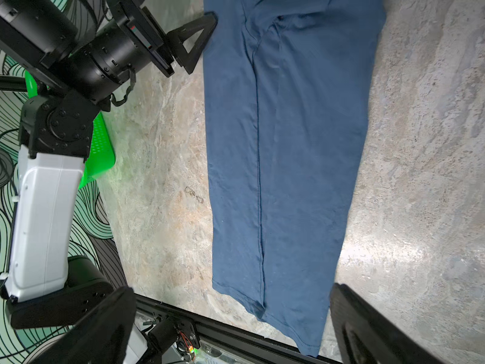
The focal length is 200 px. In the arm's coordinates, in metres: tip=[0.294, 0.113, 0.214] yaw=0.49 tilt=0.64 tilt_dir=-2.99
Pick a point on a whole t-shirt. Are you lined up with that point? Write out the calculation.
Whole t-shirt: at (285, 157)
Going straight down, the gripper lands at: (324, 186)
Offset right in the picture ≈ -0.053 m
Offset up in the picture ≈ 0.028 m
Picture right, in the arm's axes = (cos(yaw), sin(yaw)) = (cos(0.49), sin(0.49)) = (0.882, 0.471)
Picture up, in the arm's axes = (-sin(yaw), cos(yaw)) = (-0.471, 0.882)
Move = offset right × picture right + offset up × picture up = -0.053 × (0.882, 0.471) + 0.028 × (-0.471, 0.882) = (-0.060, 0.000) m
Target = tip + move = (0.294, 0.113) + (-0.060, 0.000) = (0.234, 0.113) m
Distance to move = √((-0.060)² + 0.000²) = 0.060 m
Lined up (within 0.02 m)? 0.060 ≥ 0.02, so no
